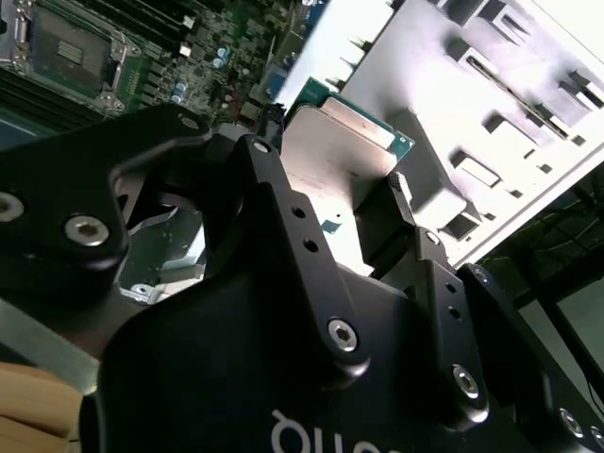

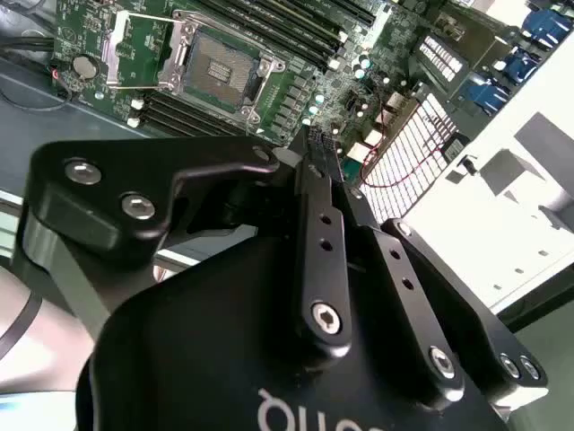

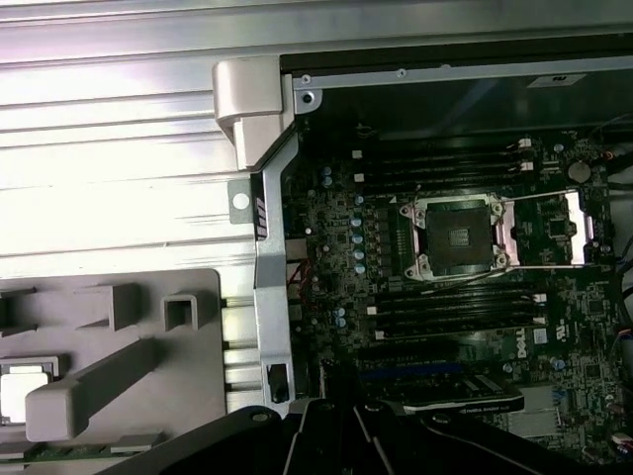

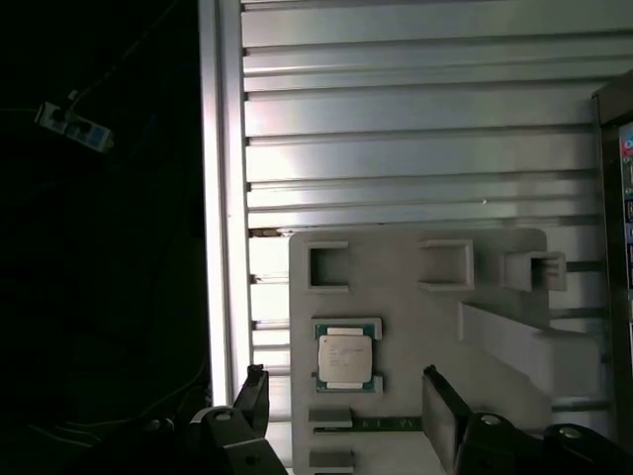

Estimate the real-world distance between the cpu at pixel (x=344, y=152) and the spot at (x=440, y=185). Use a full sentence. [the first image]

As the crow flies, the cpu at pixel (x=344, y=152) to the spot at (x=440, y=185) is 14.2 centimetres.

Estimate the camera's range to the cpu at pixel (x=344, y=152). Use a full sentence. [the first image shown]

The estimated depth of the cpu at pixel (x=344, y=152) from the camera is 14.0 centimetres.

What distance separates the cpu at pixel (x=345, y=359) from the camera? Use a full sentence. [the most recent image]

From where the picture was taken, the cpu at pixel (x=345, y=359) is about 31.4 centimetres away.

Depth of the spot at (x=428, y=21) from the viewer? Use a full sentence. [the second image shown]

The camera's distance to the spot at (x=428, y=21) comes out to 28.5 centimetres.

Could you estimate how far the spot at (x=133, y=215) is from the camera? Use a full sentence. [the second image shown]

Seen from the camera, the spot at (x=133, y=215) lies at a depth of 7.1 centimetres.

